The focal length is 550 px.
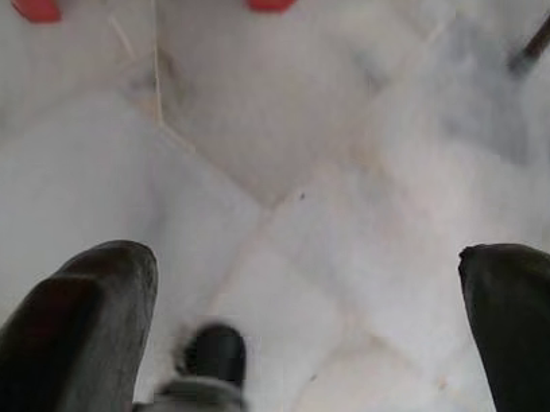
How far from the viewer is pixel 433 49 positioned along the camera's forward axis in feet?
2.22

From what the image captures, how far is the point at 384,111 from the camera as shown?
2.189ft

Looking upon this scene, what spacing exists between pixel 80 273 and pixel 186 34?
25.14 inches

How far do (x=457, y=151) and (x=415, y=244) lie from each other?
12.6 cm

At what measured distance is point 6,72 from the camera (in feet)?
2.19

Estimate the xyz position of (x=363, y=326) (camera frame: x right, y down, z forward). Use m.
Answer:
(0.104, 0.143, 0.639)

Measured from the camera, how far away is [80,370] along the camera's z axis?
63mm

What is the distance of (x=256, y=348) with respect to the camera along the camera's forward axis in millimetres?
636

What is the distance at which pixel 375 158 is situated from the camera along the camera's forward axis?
0.66 meters

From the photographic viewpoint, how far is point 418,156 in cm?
66.3

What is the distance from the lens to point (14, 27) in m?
0.67

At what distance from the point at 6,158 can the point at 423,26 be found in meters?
0.54

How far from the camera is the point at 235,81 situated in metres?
0.67

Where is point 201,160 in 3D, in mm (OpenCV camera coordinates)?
(-90, -54, 658)

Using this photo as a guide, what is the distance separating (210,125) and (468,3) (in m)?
0.36

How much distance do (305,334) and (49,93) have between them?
0.42 metres

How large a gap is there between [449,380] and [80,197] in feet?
1.61

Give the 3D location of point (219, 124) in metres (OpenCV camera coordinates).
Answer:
(-0.069, -0.098, 0.662)
